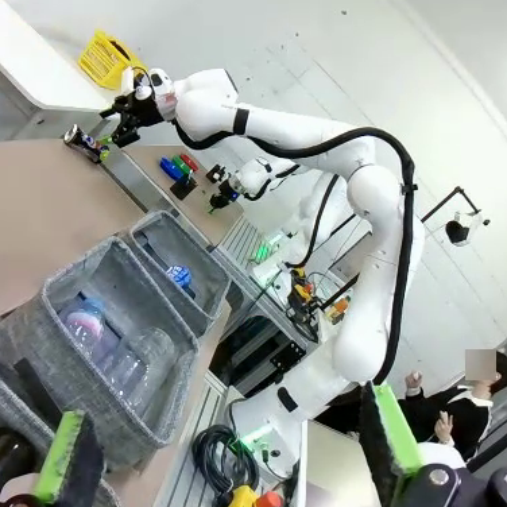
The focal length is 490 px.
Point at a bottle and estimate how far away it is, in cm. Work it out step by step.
Position in the image: (84, 321)
Endpoints: (74, 308), (101, 336)
Size in pixels = sqrt((101 - 74)**2 + (336 - 308)**2) = 39 px
Physical size ~ 5.6 cm
Depth = focal length * physical size / size in pixels = 490 * 5.6 / 39 = 70.4 cm
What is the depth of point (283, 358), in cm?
227.3
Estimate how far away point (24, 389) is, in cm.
48.2
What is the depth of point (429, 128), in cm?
308.0
